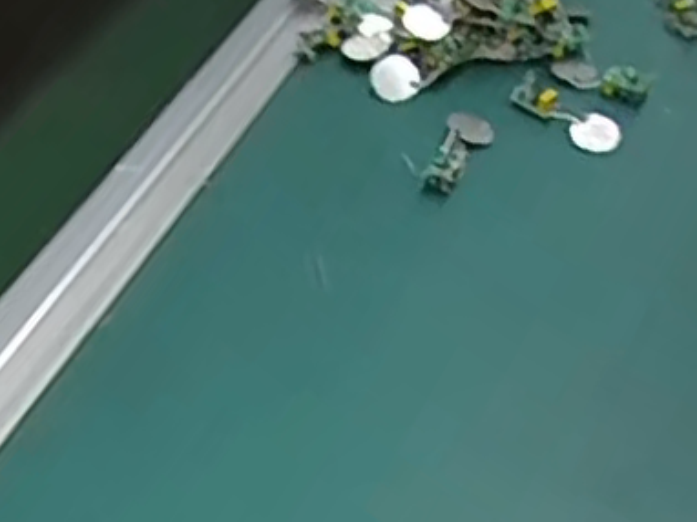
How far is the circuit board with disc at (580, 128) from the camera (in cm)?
59.1
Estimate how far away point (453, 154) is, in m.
0.564
